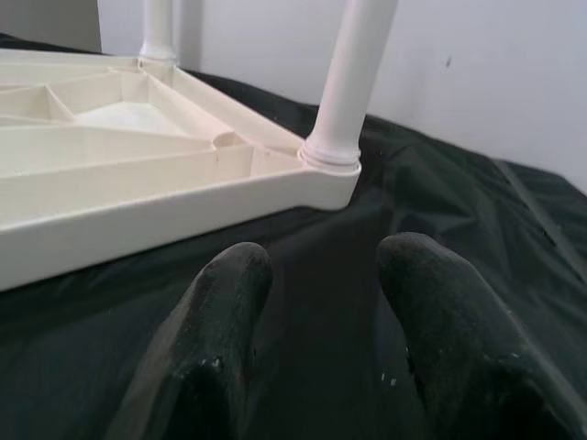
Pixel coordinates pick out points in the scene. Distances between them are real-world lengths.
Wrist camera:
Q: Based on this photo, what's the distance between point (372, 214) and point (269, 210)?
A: About 8.5cm apart.
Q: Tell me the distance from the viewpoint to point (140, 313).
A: Maybe 15.4cm.
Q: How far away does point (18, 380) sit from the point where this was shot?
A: 12.1cm or so.
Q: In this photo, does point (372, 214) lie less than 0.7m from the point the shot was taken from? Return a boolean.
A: true
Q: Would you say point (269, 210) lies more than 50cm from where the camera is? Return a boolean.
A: false
